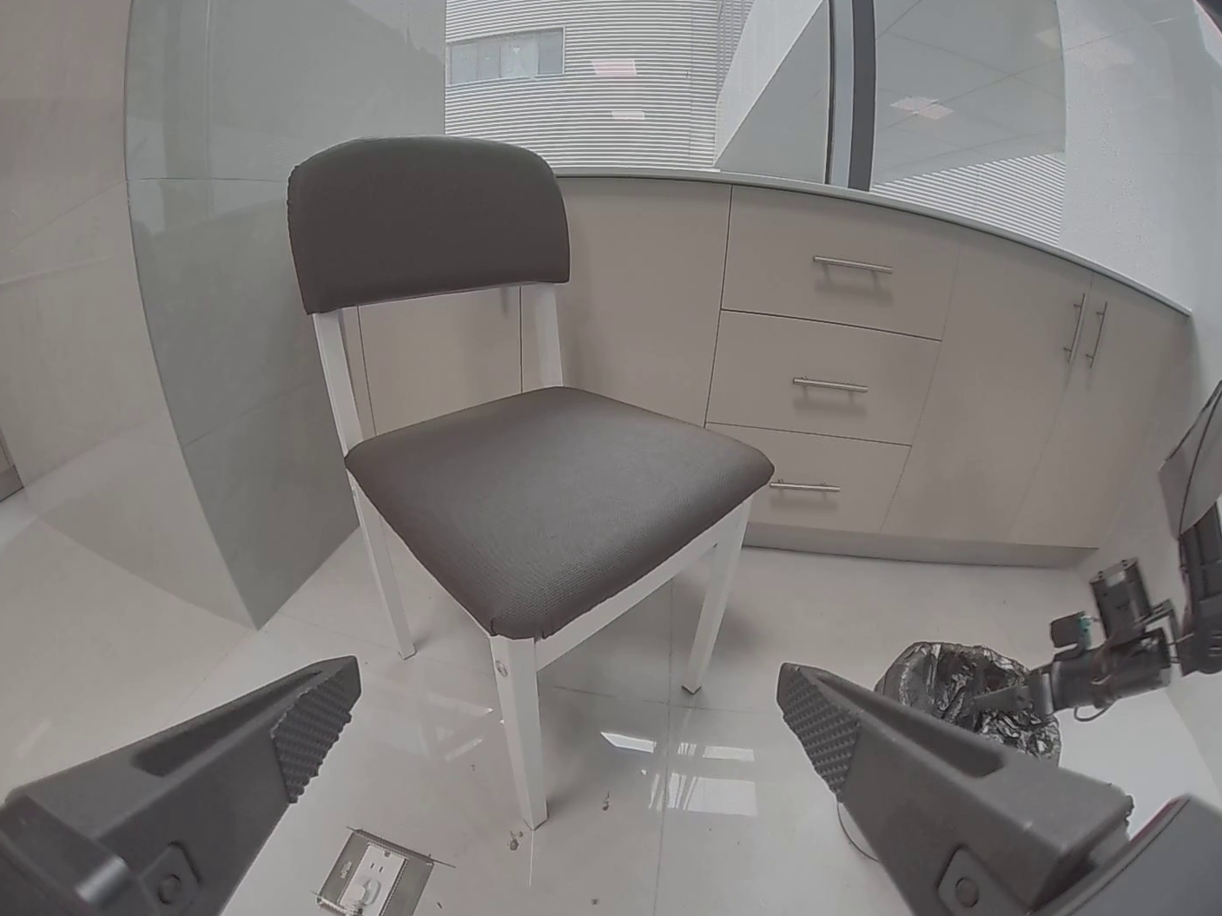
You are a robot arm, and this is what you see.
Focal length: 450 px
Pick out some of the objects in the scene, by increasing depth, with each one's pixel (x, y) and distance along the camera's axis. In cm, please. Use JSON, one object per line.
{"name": "brown chair", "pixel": [547, 513], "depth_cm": 37.9}
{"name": "beige drawer cabinet", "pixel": [831, 259], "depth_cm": 68.3}
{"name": "beige drawer cabinet", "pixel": [776, 372], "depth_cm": 79.9}
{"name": "beige drawer cabinet", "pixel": [639, 305], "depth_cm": 80.3}
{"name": "beige drawer cabinet", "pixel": [819, 482], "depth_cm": 87.8}

